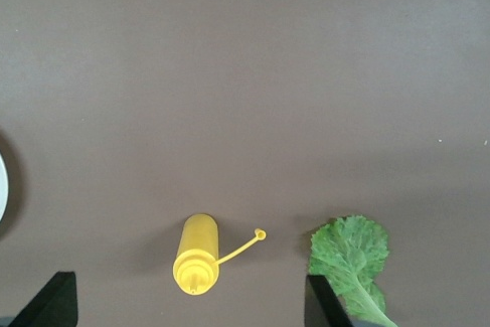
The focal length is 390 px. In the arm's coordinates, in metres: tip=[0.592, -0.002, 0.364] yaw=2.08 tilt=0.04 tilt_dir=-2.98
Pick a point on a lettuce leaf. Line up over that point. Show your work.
Lettuce leaf: pixel (353, 261)
Going straight down, the gripper lands at: (205, 165)
Error right in the picture ~ 0.198 m
Error up in the picture ~ -0.132 m
Picture right, in the arm's axes = (cos(yaw), sin(yaw)) = (cos(2.08), sin(2.08)) = (-0.487, 0.873)
Picture up, in the arm's axes = (-sin(yaw), cos(yaw)) = (-0.873, -0.487)
Move = error right * picture right + error up * picture up = 0.198 * (-0.487, 0.873) + (-0.132) * (-0.873, -0.487) = (0.019, 0.237) m
Target = tip + move = (0.592, -0.002) + (0.019, 0.237) = (0.611, 0.235) m
Distance to move = sqrt(0.019**2 + 0.237**2) = 0.238 m
Lined up already (within 0.02 m)? 0.238 >= 0.02, so no
